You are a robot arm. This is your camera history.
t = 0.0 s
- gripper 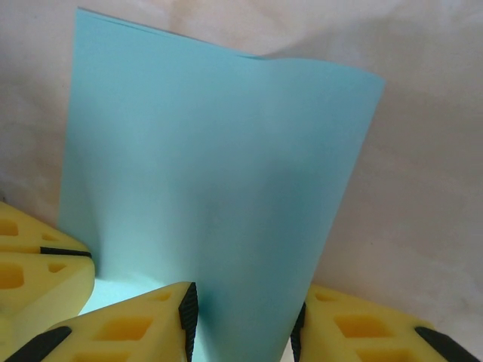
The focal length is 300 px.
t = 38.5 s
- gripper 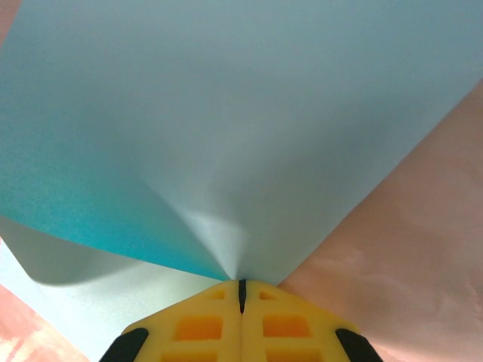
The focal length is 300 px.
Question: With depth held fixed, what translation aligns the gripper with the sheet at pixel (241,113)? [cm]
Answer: 0.1 cm left, 5.7 cm up.

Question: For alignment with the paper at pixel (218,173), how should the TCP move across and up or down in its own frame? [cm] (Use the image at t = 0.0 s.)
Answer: 0.7 cm left, 3.7 cm up.

